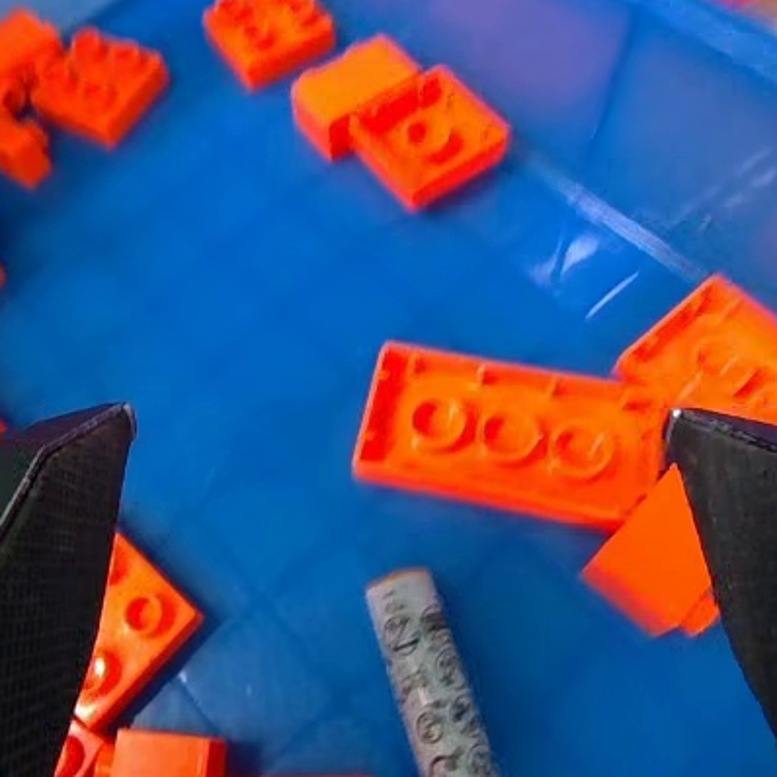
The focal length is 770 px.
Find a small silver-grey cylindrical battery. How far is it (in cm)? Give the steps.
Location: (440, 697)
Endpoints: (400, 712), (470, 689)
Size in the image = √((470 - 400)² + (712 - 689)²) = 74 px
True size ≈ 1.4 cm
Distance = focal length · true size / size in the image = 770 · 1.4 / 74 = 14.6 cm
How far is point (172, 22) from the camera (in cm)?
25.4
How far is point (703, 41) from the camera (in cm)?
15.1
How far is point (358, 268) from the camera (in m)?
0.201
